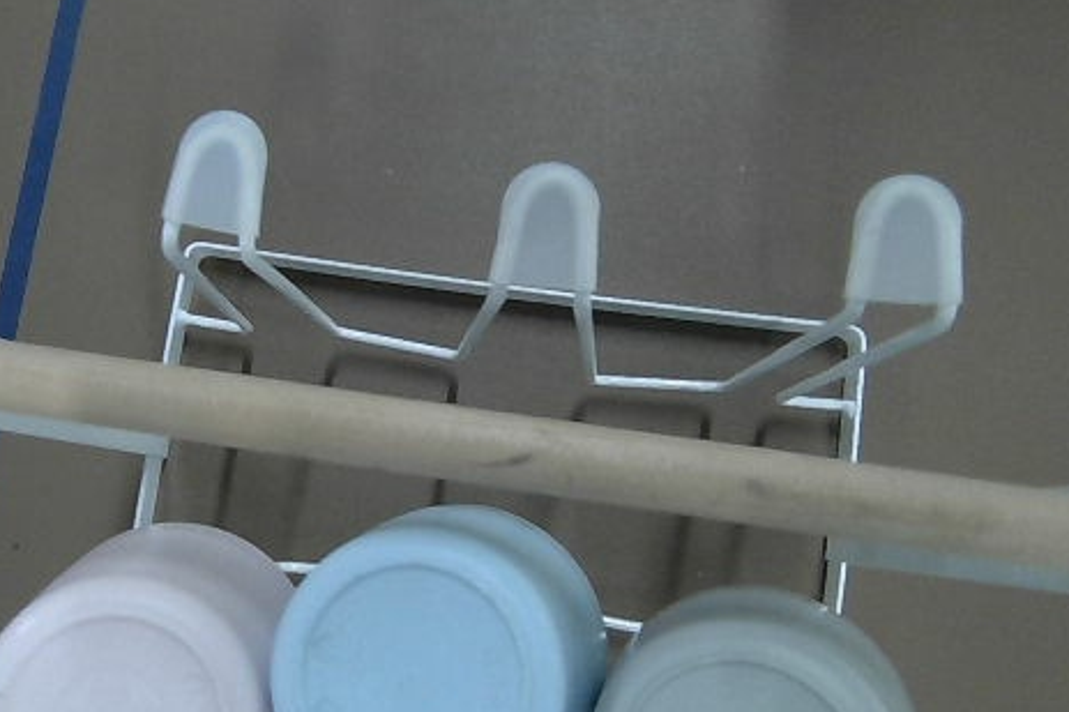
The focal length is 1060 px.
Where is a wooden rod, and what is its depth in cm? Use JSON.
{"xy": [766, 487], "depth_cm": 18.1}
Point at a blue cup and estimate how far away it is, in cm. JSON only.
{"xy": [438, 657], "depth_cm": 19.7}
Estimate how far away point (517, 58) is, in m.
0.376
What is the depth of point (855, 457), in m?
0.340
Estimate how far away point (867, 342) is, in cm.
35.4
